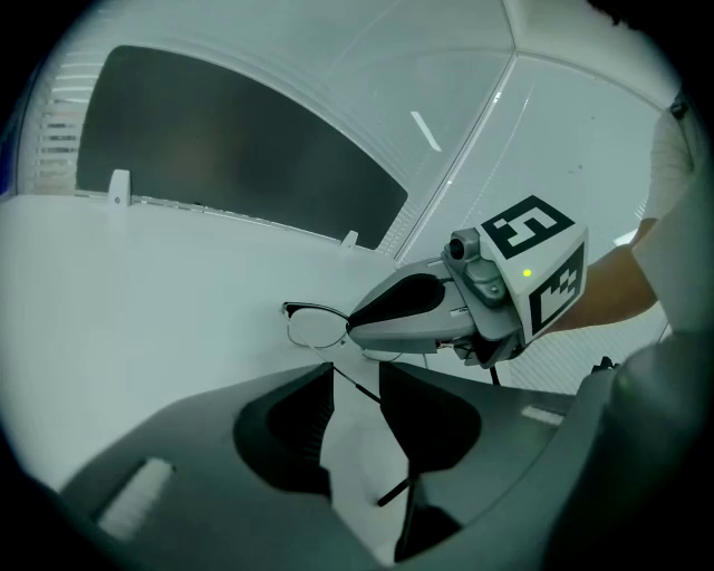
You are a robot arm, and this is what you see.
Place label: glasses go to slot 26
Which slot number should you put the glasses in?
Slot 26

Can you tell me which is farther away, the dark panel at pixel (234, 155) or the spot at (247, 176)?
the spot at (247, 176)

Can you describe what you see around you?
I see a white surface with white walls and a dark panel at the back, and a pair of dark-framed glasses lying in the middle. My own grey and black jaws are at the bottom, and another gripper with black-and-white square markers reaches in from the right, with a person's arm behind it.

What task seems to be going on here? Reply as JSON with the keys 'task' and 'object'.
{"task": "handling a pair of glasses with two grippers", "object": "glasses"}

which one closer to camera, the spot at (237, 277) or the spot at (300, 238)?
the spot at (237, 277)

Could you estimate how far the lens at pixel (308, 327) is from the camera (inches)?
~7.1 inches

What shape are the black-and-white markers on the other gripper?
They are square.

